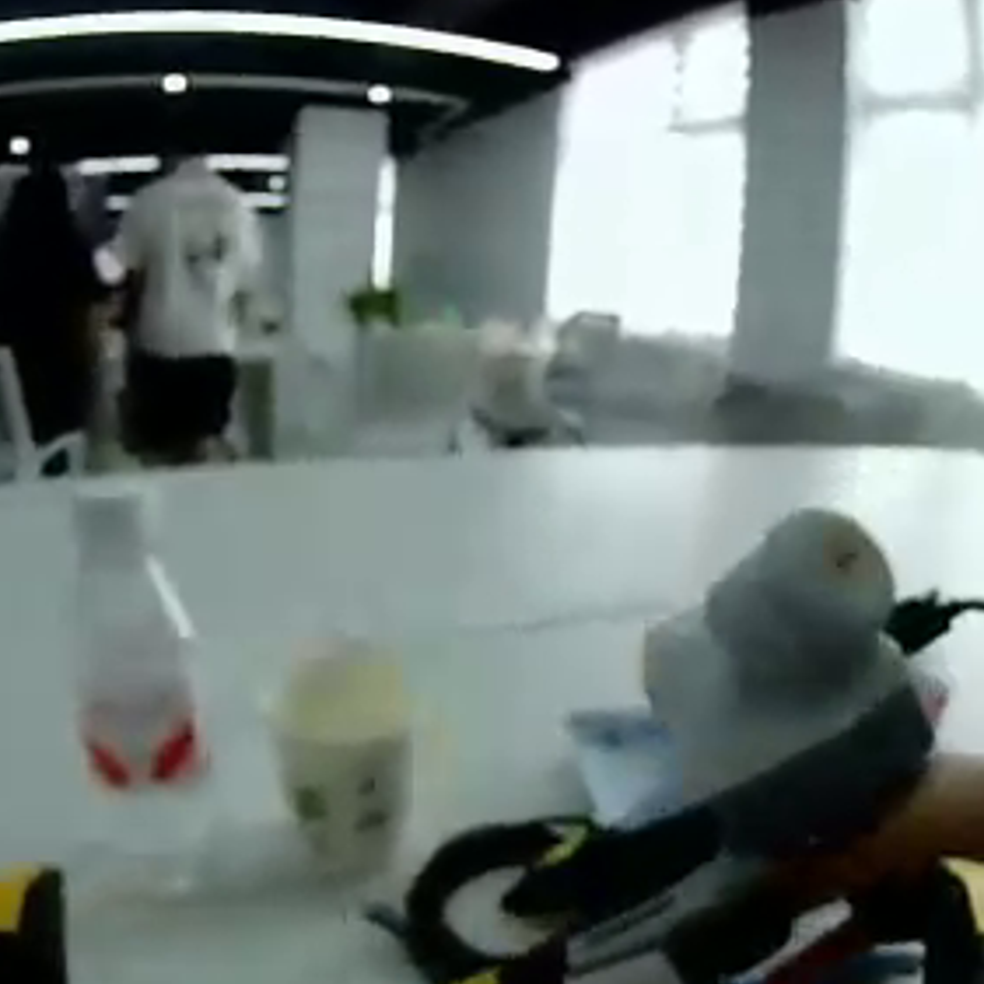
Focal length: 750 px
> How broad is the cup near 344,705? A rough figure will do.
5 centimetres
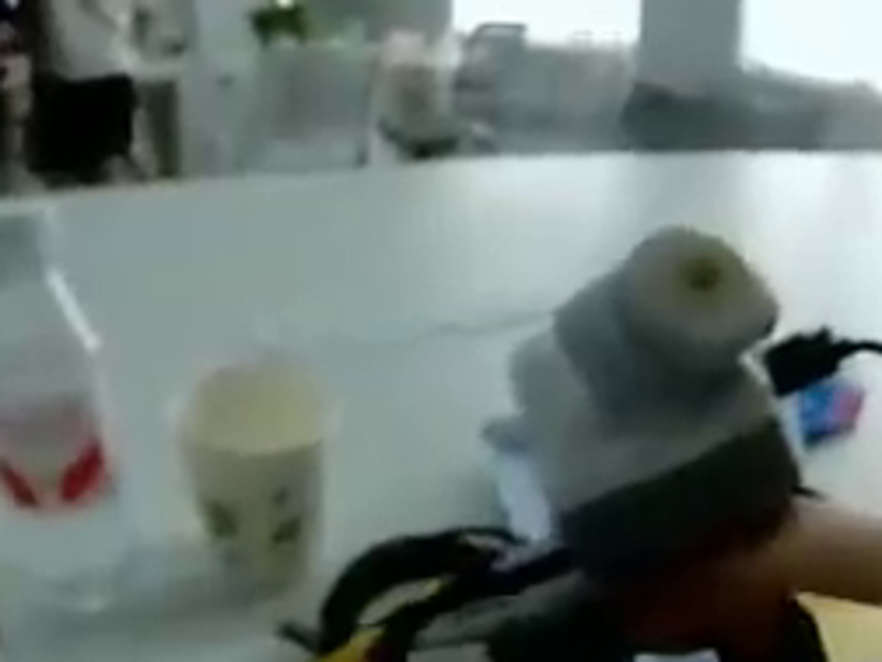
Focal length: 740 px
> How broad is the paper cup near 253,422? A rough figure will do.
5 centimetres
